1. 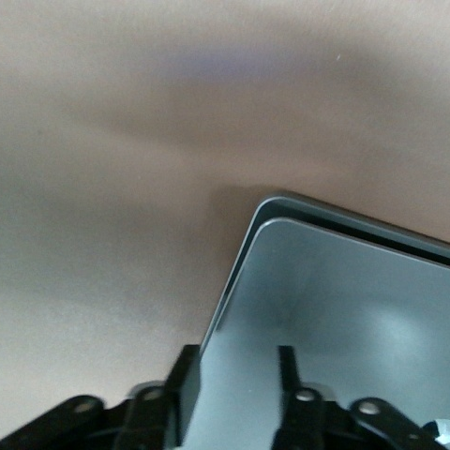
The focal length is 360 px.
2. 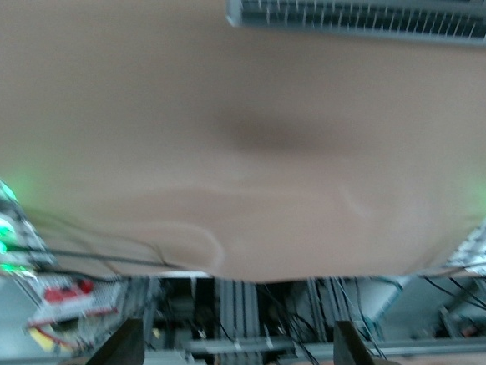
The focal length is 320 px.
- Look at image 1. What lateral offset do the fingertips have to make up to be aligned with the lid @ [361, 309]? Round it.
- right: 6 cm
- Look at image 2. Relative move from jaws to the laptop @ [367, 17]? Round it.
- right: 12 cm / up: 24 cm / forward: 20 cm
